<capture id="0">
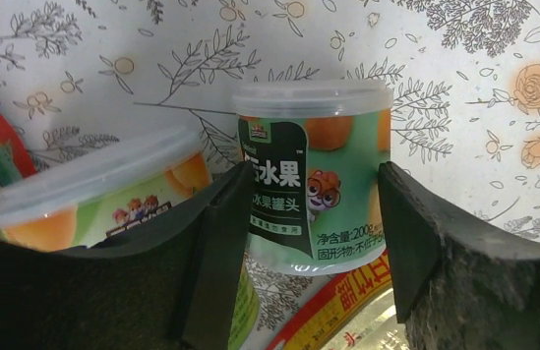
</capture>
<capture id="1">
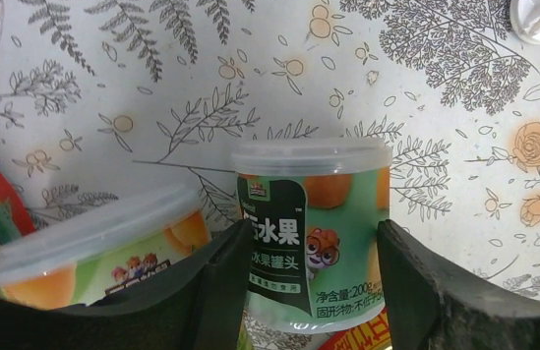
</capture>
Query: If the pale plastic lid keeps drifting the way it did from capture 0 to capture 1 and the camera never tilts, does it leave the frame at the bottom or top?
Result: Bottom
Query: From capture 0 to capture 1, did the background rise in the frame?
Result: No
